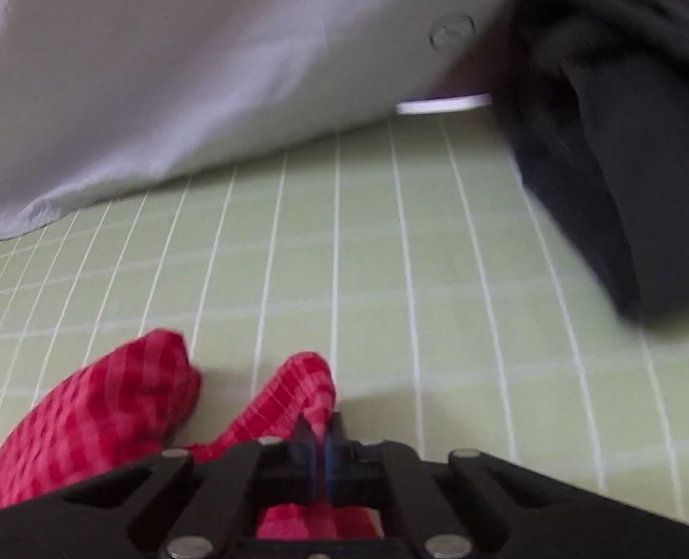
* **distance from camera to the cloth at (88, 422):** 14.2 cm.
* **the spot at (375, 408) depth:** 18.8 cm.
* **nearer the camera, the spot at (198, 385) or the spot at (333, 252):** The spot at (198, 385).
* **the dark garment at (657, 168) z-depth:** 16.6 cm.
